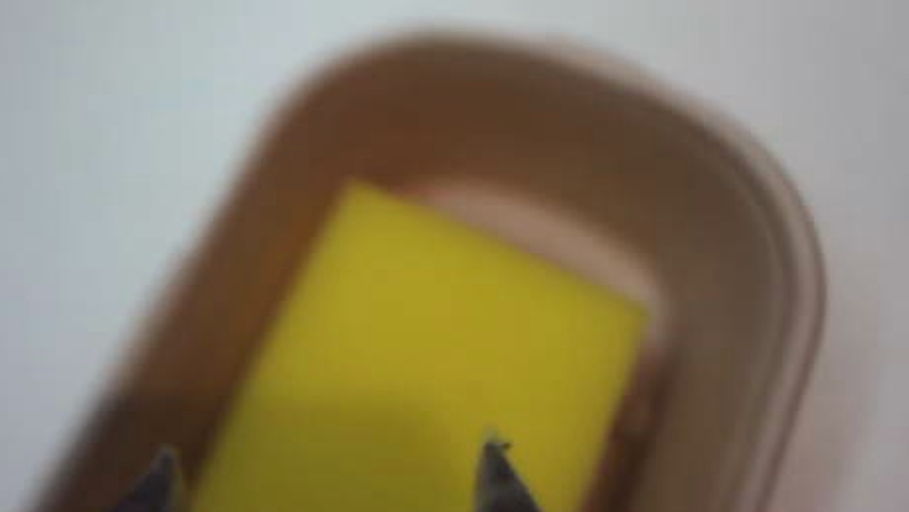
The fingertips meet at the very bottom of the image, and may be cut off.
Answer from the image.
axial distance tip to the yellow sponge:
71 millimetres.
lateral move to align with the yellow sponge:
Right 9 millimetres.
